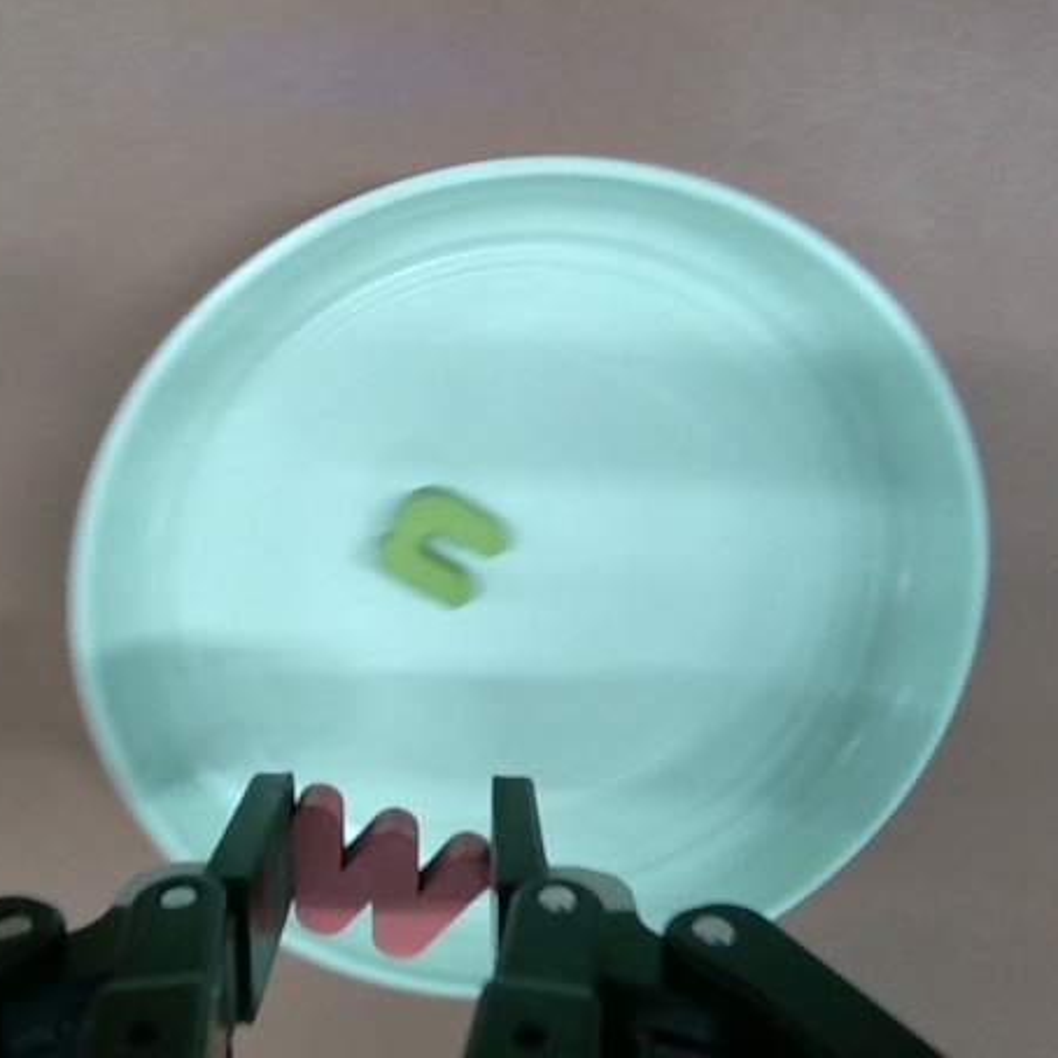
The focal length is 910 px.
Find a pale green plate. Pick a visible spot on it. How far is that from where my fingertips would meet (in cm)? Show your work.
Where the fingertips would meet: pixel (396, 830), depth: about 16.4 cm
Pale green plate: pixel (690, 441), depth: about 20.8 cm
Forward = object depth - fingertip depth = 20.8 - 16.4 = 4.4 cm
Right of the fingertips: about 6.5 cm
Down from the fingertips: about -7.4 cm
Straight-line distance = sqrt(forward^2 + right^2 + down^2) = sqrt(4.4^2 + 6.5^2 + (-7.4)^2) = 10.8 cm
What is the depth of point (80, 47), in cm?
17.8
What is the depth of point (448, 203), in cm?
17.2
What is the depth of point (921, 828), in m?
0.250
